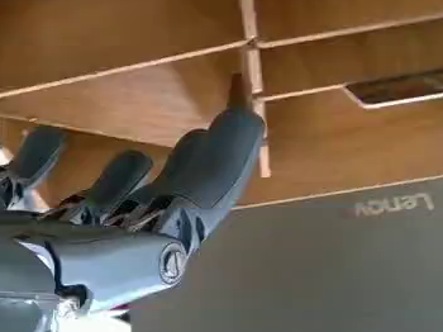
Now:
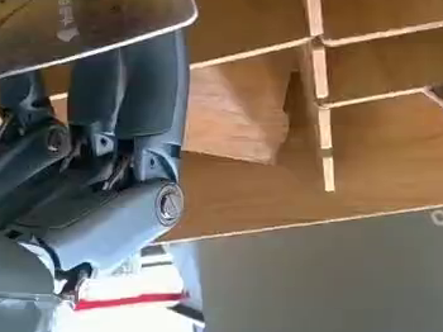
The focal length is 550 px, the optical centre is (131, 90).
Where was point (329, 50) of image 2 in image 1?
[262, 51]
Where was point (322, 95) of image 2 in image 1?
[257, 90]
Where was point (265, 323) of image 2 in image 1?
[211, 309]
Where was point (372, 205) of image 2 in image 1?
[301, 190]
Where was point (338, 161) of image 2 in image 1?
[273, 151]
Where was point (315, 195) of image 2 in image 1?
[254, 181]
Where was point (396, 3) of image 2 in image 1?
[316, 13]
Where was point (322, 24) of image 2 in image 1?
[255, 29]
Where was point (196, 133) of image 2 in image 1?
[151, 126]
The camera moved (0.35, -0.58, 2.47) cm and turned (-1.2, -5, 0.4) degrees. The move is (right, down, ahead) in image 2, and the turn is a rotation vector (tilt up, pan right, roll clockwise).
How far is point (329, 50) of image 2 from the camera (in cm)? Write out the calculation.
Match in image 1: (262, 51)
Lens distortion: small
Corrected for the turn = (262, 51) rotated by (1.2, 5, -0.4) degrees = (314, 37)
Shift in x = 314 - 329 = -15 px
Pixels from centre = 314 - 131 = 183 px
Depth = (focal length * move right - pixels from centre * move ahead) / shift = (550 * 0.35 - 183 * 2.47) / (-15) = (192.5 - 452.01) / (-15) = -259.51 / (-15) = 17.3 cm
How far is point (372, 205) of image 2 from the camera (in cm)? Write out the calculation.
Match in image 1: (301, 190)
Lens distortion: small
Corrected for the turn = (301, 190) rotated by (1.2, 5, -0.4) degrees = (355, 180)
Shift in y = 180 - 205 = -25 px
Pixels from centre = 180 - 90 = 90 px
Depth = (focal length * move down - pixels from centre * move ahead) / shift = (550 * (-0.58) - 90 * 2.47) / (-25) = (-319 - 222.3) / (-25) = -541.3 / (-25) = 21.7 cm
